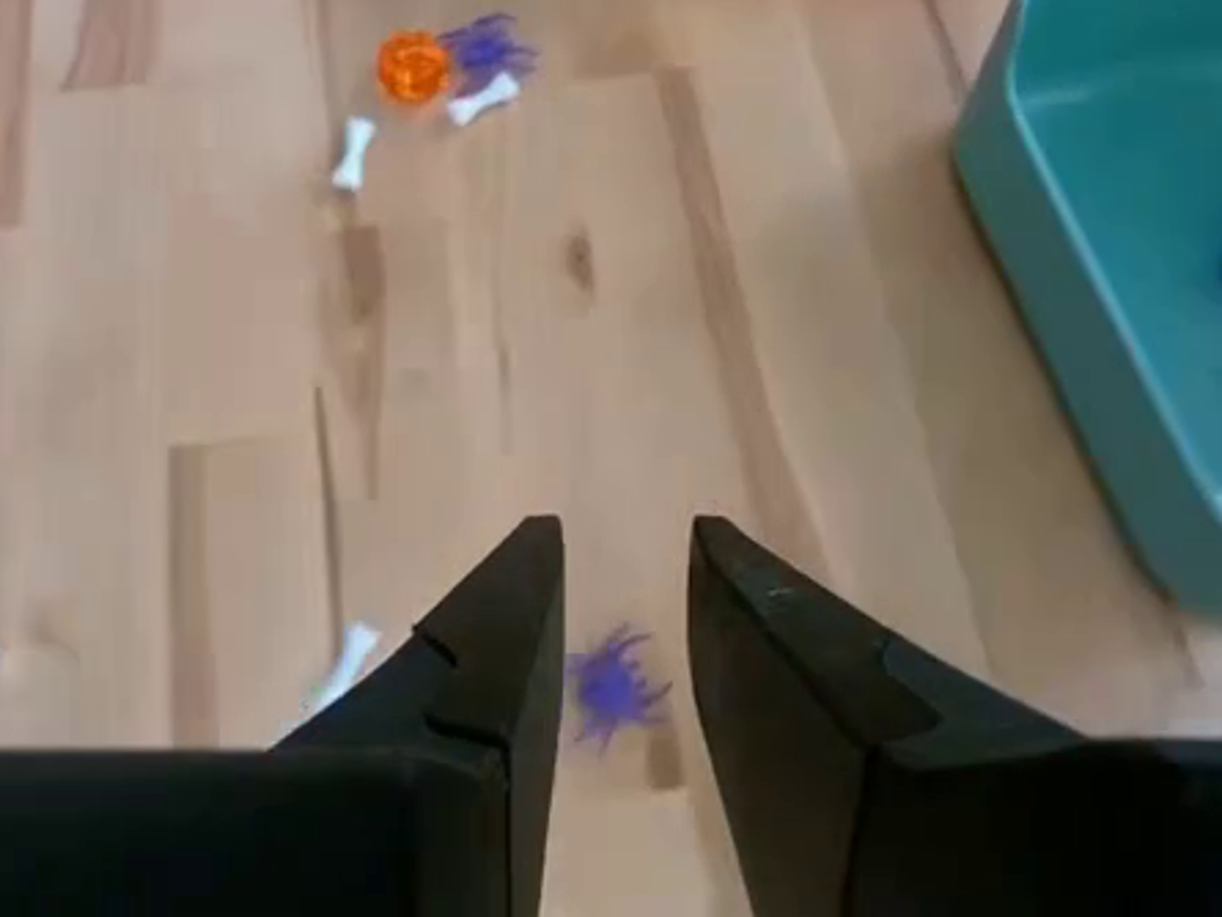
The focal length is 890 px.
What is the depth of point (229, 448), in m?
0.255
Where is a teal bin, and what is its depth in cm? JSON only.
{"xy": [1206, 102], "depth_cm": 29.5}
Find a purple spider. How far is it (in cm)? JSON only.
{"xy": [613, 695], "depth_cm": 23.6}
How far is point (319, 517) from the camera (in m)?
0.249
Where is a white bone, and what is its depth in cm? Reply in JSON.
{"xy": [498, 91], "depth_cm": 29.2}
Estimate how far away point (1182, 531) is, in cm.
22.1
